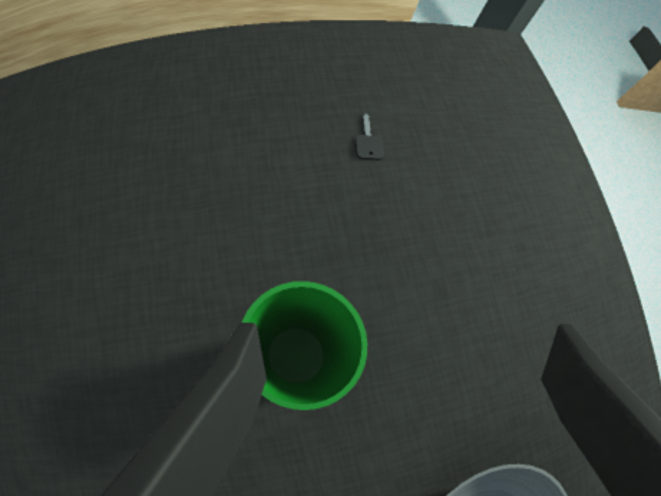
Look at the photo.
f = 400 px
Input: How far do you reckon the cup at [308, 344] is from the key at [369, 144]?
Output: It comes to 0.192 meters.
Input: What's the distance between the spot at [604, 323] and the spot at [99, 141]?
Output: About 0.545 meters apart.
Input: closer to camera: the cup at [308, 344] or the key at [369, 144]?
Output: It's the cup.
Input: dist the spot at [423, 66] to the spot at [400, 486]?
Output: About 0.429 meters apart.
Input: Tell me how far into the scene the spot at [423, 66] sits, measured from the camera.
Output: Roughly 0.416 meters from the viewpoint.
